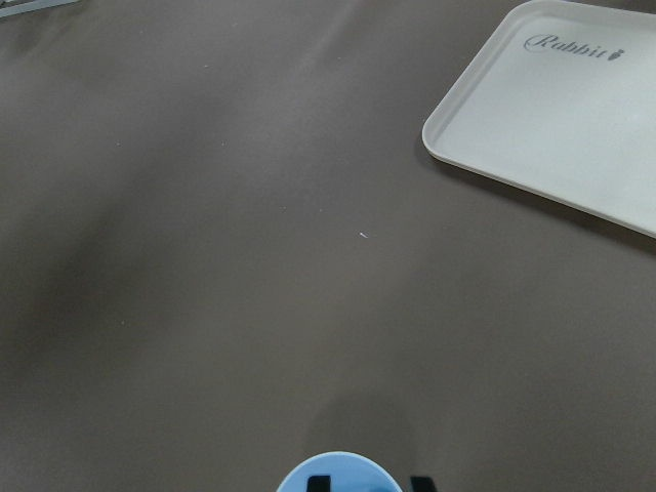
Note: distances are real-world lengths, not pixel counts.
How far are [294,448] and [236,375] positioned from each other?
0.250 ft

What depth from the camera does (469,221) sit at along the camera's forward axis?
0.39m

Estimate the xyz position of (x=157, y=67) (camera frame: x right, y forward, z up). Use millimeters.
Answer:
(-234, 644, 241)

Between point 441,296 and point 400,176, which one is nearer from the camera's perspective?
point 441,296

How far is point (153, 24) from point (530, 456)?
73.2cm

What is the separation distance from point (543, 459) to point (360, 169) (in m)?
0.28

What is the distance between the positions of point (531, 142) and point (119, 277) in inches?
15.96

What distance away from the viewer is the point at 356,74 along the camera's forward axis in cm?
52.2

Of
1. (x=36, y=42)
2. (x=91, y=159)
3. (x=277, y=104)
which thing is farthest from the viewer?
(x=36, y=42)

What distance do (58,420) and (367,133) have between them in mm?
381

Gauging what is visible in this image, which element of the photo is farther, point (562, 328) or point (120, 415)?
point (120, 415)

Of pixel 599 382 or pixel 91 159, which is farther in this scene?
pixel 91 159

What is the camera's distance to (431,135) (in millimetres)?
441

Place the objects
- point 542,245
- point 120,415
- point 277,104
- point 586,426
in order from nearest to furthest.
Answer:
point 586,426
point 542,245
point 120,415
point 277,104

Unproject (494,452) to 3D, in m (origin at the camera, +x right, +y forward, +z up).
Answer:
(0.105, 0.302, -0.133)

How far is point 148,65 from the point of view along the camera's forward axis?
2.142 ft

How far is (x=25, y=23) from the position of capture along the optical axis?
84.4 cm

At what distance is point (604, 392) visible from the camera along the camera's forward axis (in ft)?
0.99

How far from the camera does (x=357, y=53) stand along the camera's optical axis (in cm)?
53.9

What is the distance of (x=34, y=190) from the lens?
581mm

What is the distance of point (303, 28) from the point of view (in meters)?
0.59

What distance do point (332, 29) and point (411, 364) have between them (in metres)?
0.42

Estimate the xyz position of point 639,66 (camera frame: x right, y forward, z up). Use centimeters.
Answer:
(27.5, 41.9, 15.9)
